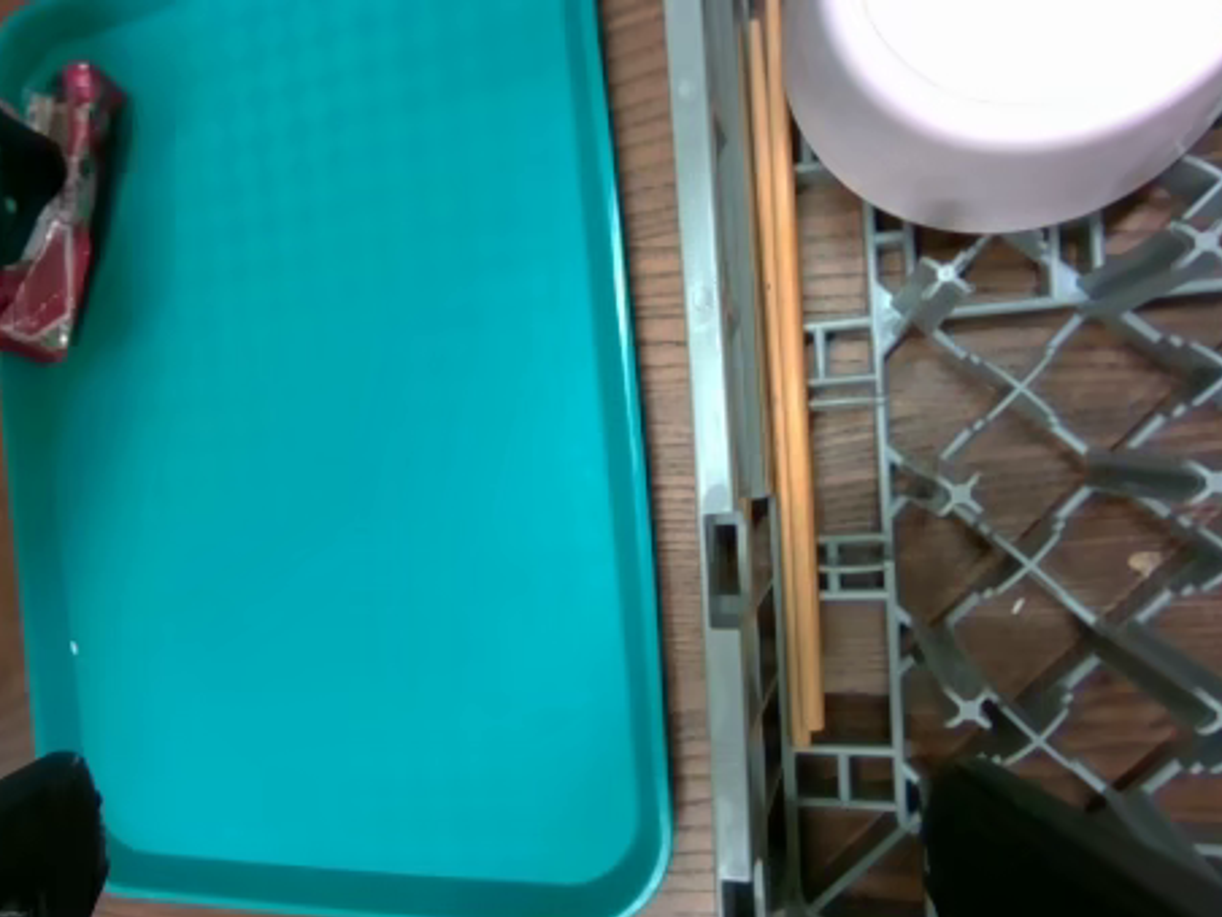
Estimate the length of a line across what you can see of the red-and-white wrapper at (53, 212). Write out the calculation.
Actual size ~ 12.9 cm
Edges: (1, 347), (107, 77)
Size in pixels = sqrt((107 - 1)**2 + (347 - 77)**2) = 290 px
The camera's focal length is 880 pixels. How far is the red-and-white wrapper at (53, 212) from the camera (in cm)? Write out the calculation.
Depth = focal length * actual size / size in pixels = 880 * 12.9 / 290 = 39.1 cm
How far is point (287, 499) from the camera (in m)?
0.379
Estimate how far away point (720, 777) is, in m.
0.225
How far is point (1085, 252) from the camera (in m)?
0.264
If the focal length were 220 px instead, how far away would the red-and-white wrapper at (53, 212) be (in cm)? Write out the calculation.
Depth = focal length * actual size / size in pixels = 220 * 12.9 / 290 = 9.8 cm
